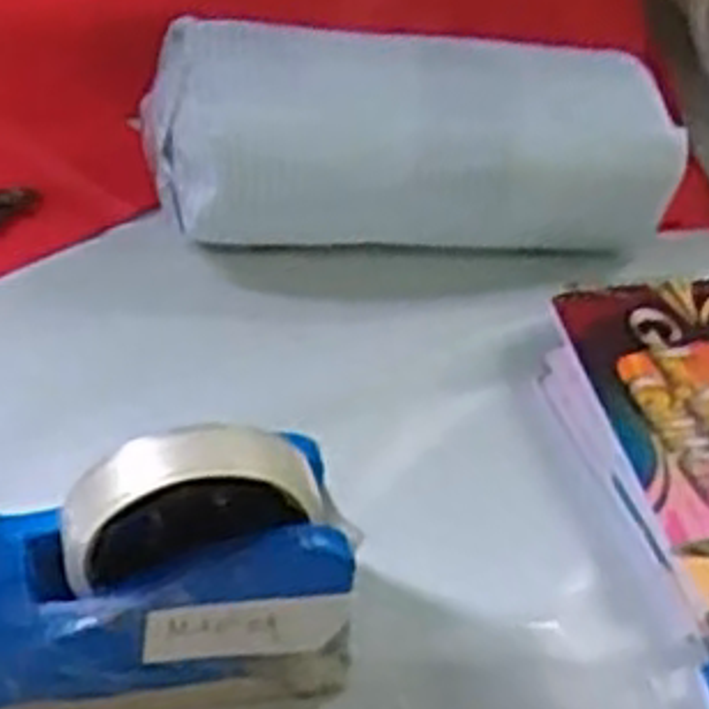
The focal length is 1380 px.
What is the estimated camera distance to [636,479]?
58.8 cm

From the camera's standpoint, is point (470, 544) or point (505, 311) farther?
point (505, 311)

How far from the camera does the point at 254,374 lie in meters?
0.624

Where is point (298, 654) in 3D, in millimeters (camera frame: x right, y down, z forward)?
(-21, 111, 513)

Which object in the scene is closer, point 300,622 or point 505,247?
point 300,622

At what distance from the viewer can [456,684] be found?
1.770ft

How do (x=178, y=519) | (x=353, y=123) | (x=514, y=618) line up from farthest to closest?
1. (x=353, y=123)
2. (x=514, y=618)
3. (x=178, y=519)

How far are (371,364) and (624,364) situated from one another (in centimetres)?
11.6

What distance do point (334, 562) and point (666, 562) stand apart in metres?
0.158

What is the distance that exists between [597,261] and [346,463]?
207mm

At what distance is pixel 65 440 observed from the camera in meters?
0.591

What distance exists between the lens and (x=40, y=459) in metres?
0.585

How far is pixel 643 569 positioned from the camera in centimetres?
56.7

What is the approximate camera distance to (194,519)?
18.69 inches

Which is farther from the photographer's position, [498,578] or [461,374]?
[461,374]

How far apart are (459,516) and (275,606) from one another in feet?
0.395

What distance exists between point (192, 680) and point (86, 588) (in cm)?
5.9

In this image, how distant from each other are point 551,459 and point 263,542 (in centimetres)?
18.4

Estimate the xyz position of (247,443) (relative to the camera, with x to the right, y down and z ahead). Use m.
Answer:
(-0.036, 0.030, 0.464)

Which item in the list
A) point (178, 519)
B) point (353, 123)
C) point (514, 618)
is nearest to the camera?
point (178, 519)

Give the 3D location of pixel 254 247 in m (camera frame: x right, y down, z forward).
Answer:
(-0.049, -0.052, 0.666)

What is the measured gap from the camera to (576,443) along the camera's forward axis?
616mm

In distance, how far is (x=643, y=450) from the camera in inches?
23.63
